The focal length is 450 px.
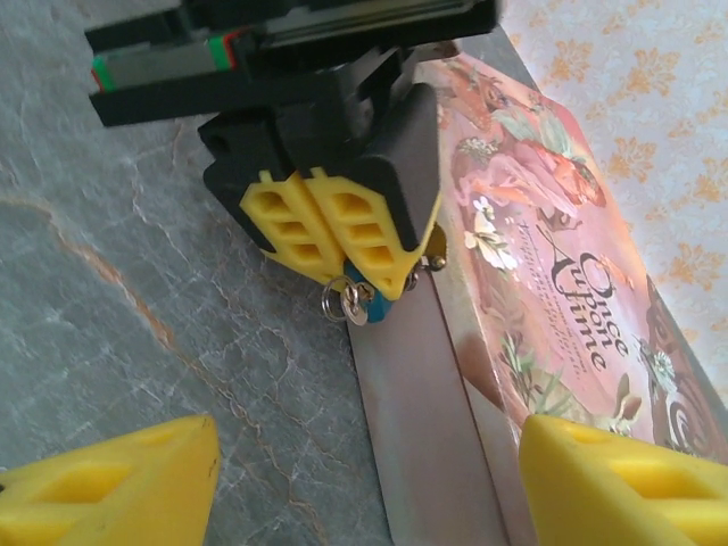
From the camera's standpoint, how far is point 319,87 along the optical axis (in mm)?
92

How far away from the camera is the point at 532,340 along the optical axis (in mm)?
179

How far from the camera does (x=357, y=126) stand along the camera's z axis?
97mm

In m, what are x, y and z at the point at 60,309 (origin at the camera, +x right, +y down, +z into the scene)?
(-0.114, 0.015, 0.164)

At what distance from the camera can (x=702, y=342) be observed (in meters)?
0.51

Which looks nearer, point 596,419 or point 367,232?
point 367,232

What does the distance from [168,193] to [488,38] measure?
454mm

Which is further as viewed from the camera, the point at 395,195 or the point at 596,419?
the point at 596,419

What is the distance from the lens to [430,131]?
127 mm

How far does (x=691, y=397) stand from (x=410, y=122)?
234 millimetres

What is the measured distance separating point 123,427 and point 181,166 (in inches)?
4.80

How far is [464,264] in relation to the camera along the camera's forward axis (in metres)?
0.17

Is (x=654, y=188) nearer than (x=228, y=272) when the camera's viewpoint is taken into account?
No

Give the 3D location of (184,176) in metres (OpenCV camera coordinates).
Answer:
(-0.090, -0.045, 0.216)

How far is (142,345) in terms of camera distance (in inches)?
6.88

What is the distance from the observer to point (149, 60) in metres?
0.10

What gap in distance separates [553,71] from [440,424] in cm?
53.6

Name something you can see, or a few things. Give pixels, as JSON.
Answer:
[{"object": "small silver ring", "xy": [332, 298]}]
